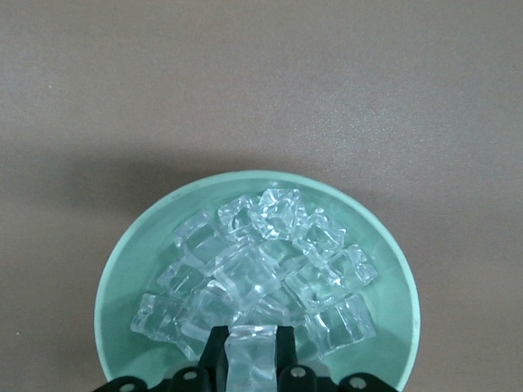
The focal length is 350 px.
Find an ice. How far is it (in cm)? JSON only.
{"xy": [280, 215], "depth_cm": 15.7}
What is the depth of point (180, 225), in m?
0.158
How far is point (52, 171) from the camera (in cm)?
18.3
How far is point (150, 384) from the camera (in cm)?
16.2
